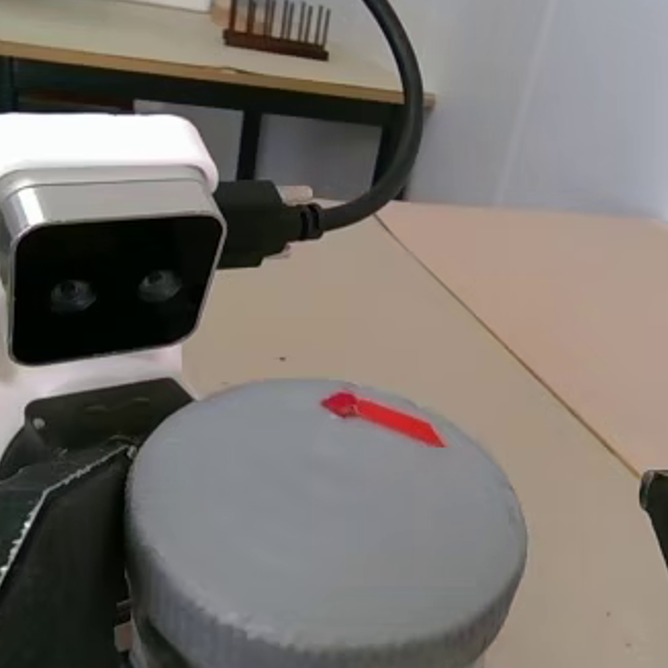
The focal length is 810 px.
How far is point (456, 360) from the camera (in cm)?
52.1
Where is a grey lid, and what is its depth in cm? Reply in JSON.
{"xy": [319, 556], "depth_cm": 8.3}
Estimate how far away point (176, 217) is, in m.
0.146
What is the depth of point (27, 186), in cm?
13.7
